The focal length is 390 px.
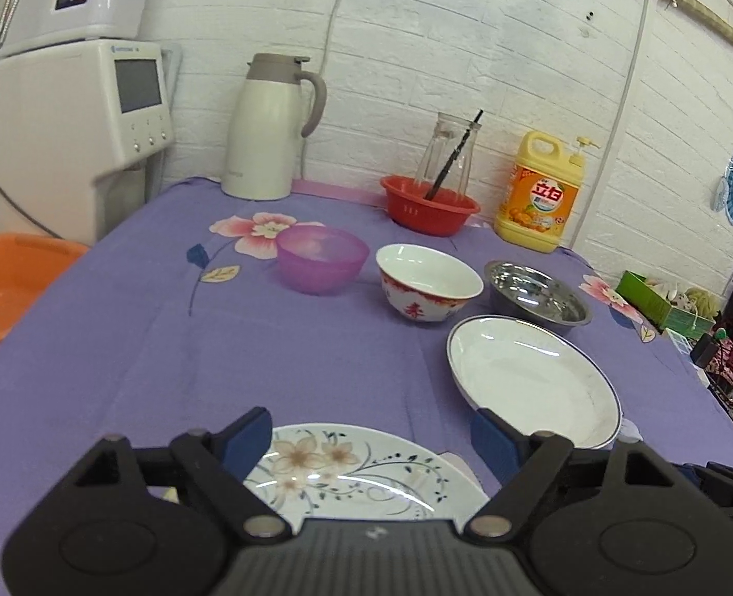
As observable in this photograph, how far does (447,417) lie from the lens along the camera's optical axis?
276 mm

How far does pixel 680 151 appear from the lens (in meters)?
0.713

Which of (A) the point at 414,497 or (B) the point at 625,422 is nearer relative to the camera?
(A) the point at 414,497

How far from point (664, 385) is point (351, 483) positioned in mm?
437

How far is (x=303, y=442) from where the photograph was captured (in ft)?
0.644

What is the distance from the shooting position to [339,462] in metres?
0.199

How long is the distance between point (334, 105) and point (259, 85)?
177 millimetres

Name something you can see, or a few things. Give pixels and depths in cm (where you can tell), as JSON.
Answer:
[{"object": "purple bowl", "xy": [321, 258]}, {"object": "orange tub", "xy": [5, 296]}, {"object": "white-and-red bowl", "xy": [427, 286]}, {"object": "white thermos jug", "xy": [269, 131], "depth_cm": 56.6}, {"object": "water dispenser", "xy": [62, 131]}, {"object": "flowered plate", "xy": [357, 473], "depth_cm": 19.8}]

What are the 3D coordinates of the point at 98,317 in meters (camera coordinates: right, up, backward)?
(-0.234, -0.013, -0.276)

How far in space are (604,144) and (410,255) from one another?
2.165 ft

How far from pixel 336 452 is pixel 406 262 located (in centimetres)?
26.1

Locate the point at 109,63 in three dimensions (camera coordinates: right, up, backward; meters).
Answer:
(-0.381, 0.351, -0.395)

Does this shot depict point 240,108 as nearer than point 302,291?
No

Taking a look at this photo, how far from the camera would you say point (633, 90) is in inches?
25.34

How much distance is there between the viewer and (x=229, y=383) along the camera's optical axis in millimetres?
258

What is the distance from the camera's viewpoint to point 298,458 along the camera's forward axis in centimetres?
19.5

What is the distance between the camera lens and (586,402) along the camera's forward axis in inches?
12.13

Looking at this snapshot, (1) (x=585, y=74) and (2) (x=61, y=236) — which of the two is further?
(1) (x=585, y=74)
